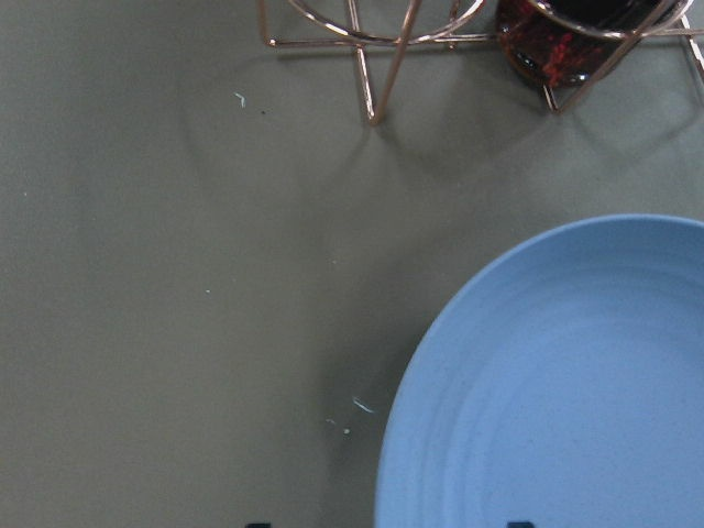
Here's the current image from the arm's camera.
camera-to-spot at pixel column 62, row 54 distance ... 22 cm.
the spot at pixel column 701, row 493 z distance from camera ... 20 cm.
distance camera to the spot at pixel column 7, row 96 ... 22 cm.
